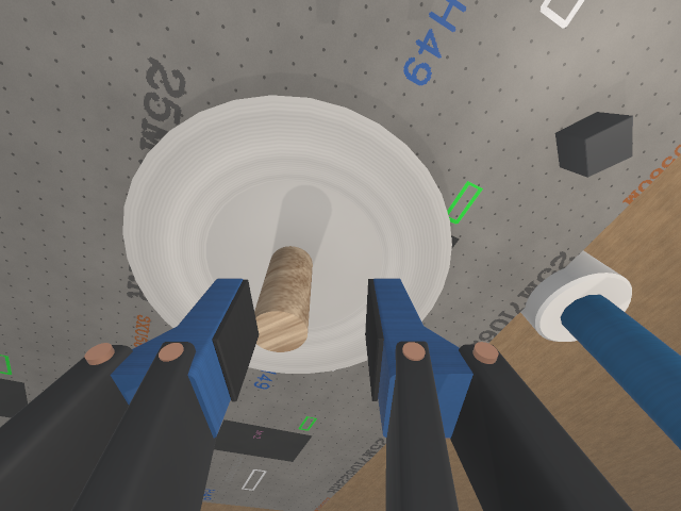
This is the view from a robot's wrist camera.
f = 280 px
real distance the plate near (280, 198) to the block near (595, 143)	218 millimeters
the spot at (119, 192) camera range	215 millimeters
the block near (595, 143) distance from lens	184 millimeters
